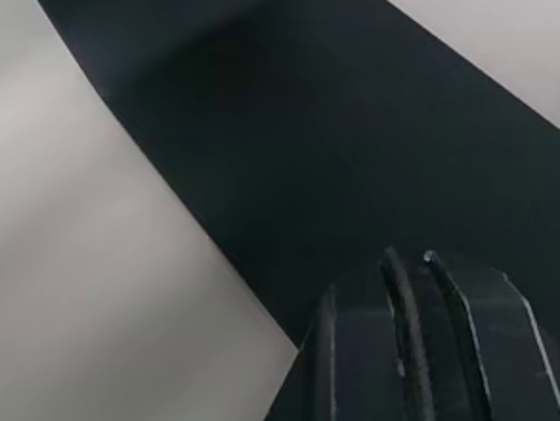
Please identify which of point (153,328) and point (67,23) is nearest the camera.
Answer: point (153,328)
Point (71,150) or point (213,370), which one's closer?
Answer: point (213,370)
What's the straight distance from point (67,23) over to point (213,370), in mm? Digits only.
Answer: 73
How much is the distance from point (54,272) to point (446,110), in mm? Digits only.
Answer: 65
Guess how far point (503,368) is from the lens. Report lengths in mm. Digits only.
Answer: 67
